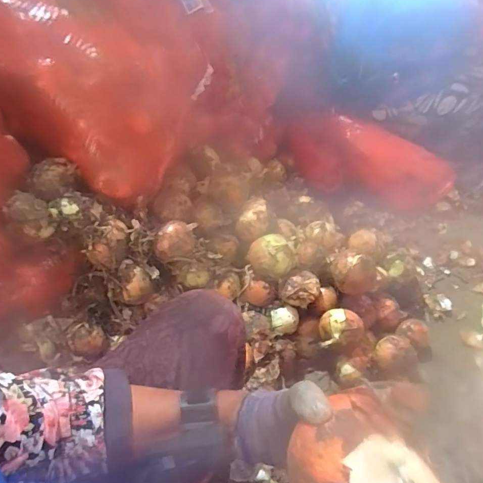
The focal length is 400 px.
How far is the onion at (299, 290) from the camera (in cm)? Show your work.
Edges: (279, 291), (320, 291)
Real size ≈ 8.9 cm
Size in the image = 320 - 279 = 41 px
Depth = focal length × real size / size in the image = 400 × 8.9 / 41 = 86.8 cm
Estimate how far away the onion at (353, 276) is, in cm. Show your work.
Edges: (330, 272), (377, 272)
Real size ≈ 10.2 cm
Size in the image = 377 - 330 = 47 px
Depth = focal length × real size / size in the image = 400 × 10.2 / 47 = 86.8 cm
